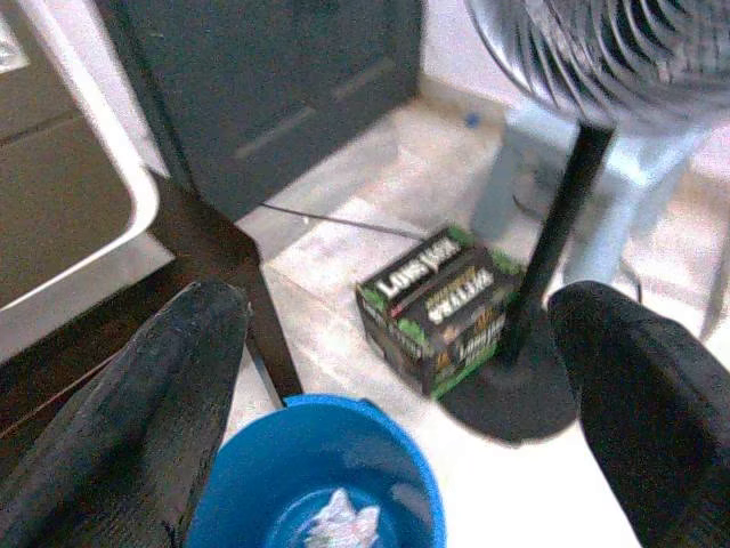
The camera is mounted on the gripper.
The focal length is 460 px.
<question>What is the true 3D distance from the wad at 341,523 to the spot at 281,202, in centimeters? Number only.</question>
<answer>73.6</answer>
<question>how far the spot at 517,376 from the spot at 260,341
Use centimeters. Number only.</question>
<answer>47.2</answer>
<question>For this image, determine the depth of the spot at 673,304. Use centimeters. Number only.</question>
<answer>88.3</answer>
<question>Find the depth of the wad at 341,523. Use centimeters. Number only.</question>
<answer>66.5</answer>
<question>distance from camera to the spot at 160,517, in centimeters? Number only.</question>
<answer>6.5</answer>
